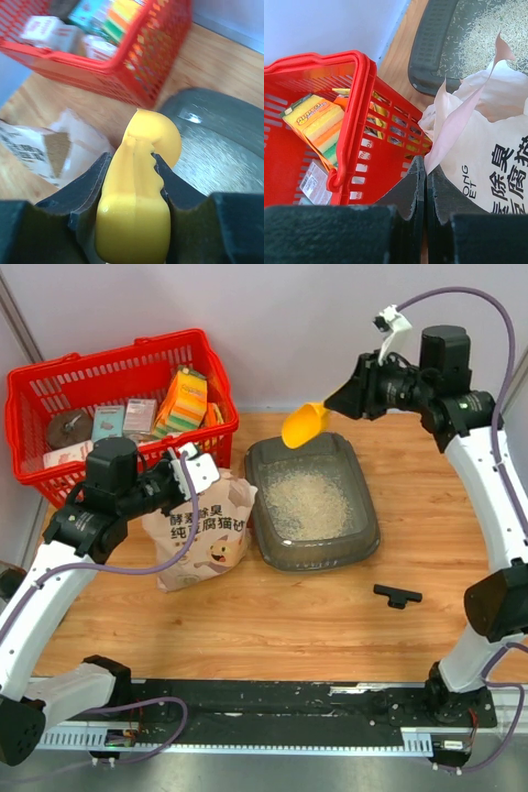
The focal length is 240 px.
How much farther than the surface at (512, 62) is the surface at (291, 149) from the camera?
~134 millimeters
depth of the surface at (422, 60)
~432 millimeters
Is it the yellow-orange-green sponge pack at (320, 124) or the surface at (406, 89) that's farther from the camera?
the surface at (406, 89)
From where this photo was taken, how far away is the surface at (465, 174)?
~164 millimeters
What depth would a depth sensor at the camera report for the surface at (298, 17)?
~495 millimeters
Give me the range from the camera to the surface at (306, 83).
~433 millimeters
